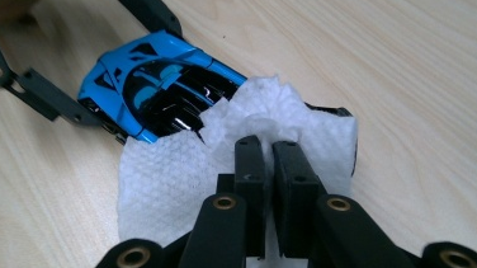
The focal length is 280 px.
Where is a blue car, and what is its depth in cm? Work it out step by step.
Location: (155, 81)
Endpoints: (110, 133), (196, 47)
Apparent size = √((196 - 110)² + (133 - 47)²) = 122 px
Physical size ≈ 6.6 cm
Depth = focal length · physical size / apparent size = 280 · 6.6 / 122 = 15.1 cm
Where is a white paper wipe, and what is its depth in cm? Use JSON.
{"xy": [170, 168], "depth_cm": 9.6}
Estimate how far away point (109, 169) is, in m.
0.146
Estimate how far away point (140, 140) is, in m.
0.130
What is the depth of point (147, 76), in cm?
14.7
